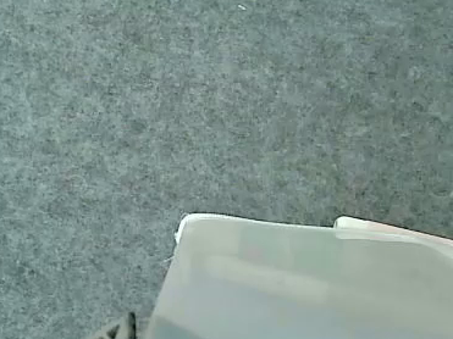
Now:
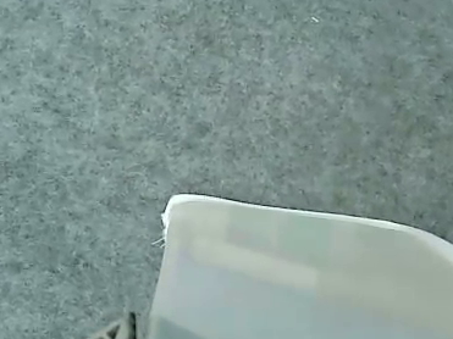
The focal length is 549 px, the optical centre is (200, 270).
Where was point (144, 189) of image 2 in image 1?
[86, 193]
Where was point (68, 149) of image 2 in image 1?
[4, 158]
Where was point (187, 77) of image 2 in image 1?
[118, 76]
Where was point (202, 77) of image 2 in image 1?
[133, 74]
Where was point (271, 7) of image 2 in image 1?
[197, 0]
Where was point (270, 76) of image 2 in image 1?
[201, 68]
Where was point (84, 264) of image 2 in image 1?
[30, 271]
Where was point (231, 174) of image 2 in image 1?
[170, 169]
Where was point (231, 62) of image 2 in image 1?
[161, 57]
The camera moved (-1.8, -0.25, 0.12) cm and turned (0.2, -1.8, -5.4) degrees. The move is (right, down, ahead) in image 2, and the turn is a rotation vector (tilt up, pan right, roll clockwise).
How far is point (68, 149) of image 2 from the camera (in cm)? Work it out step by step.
In image 1: (4, 158)
Lens distortion: small
Corrected for the turn = (4, 158) rotated by (-0.2, 1.8, 5.4) degrees = (34, 144)
Parallax in x = 34 − 68 = -34 px
Pixels from centre = 34 − 200 = -166 px
Depth = (focal length × move right − pixels from centre × move ahead) ÷ parallax = (549 × (-1.8) − (-166) × 0.12) ÷ (-34) = (-988.2 − (-19.92)) ÷ (-34) = -968.28 ÷ (-34) = 28.5 cm
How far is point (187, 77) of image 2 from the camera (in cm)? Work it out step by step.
In image 1: (118, 76)
Lens distortion: small
Corrected for the turn = (118, 76) rotated by (-0.2, 1.8, 5.4) degrees = (154, 73)
Parallax in x = 154 − 187 = -33 px
Pixels from centre = 154 − 200 = -46 px
Depth = (focal length × move right − pixels from centre × move ahead) ÷ parallax = (549 × (-1.8) − (-46) × 0.12) ÷ (-33) = (-988.2 − (-5.52)) ÷ (-33) = -982.68 ÷ (-33) = 29.8 cm
